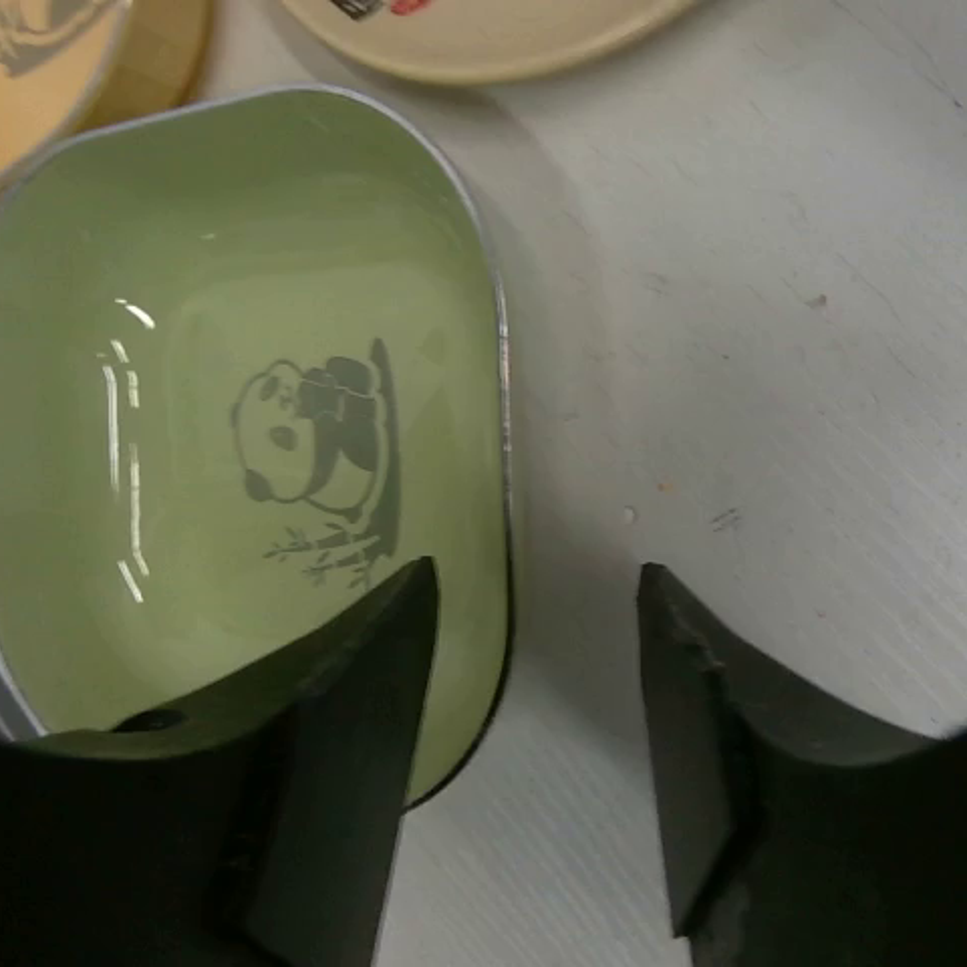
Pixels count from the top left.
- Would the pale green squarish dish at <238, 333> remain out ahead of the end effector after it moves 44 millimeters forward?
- yes
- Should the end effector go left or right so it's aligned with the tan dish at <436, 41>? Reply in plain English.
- Easy: left.
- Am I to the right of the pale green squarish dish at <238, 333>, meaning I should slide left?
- yes
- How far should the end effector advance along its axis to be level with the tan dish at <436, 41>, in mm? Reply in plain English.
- 88 millimeters.
